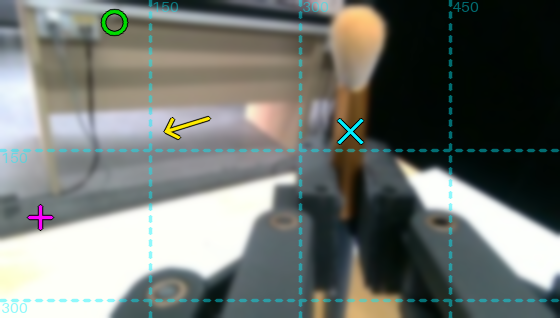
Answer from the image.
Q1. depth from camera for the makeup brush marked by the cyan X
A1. About 0.09 m.

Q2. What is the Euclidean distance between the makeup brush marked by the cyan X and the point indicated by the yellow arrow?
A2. About 2.13 m.

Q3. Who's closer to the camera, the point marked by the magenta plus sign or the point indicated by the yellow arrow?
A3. The point marked by the magenta plus sign.

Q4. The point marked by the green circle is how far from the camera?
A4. About 1.30 m.

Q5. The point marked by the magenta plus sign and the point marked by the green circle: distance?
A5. About 0.77 m.

